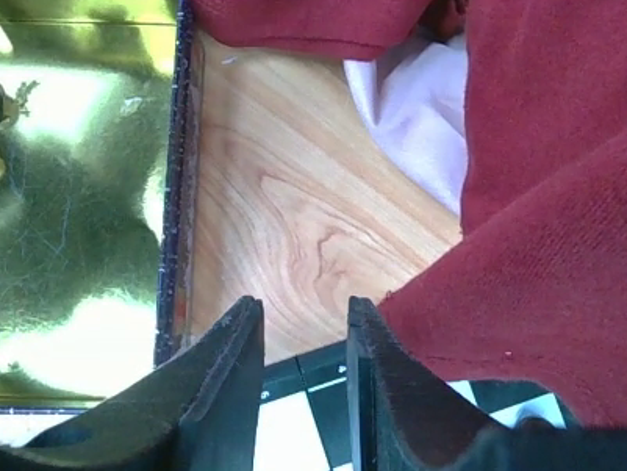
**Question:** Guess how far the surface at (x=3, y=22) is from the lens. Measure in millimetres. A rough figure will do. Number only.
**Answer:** 312

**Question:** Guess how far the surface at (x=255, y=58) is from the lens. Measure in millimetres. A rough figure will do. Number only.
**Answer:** 314

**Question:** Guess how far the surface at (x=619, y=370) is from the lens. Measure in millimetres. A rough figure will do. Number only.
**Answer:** 125

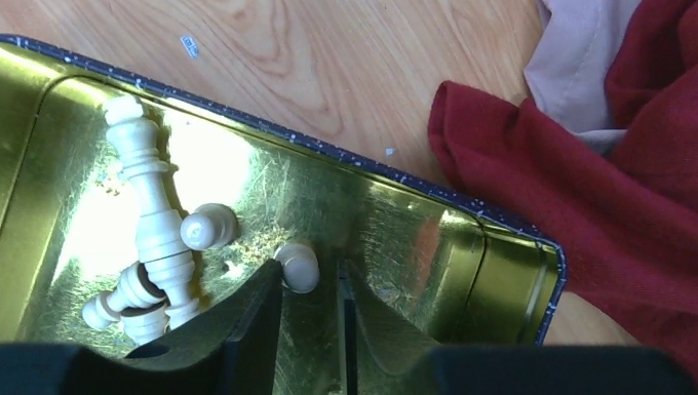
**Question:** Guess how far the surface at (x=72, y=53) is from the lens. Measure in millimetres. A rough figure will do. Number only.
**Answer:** 104

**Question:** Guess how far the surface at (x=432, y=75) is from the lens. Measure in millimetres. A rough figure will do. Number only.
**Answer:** 170

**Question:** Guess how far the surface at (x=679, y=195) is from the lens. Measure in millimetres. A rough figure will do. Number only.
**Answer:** 123

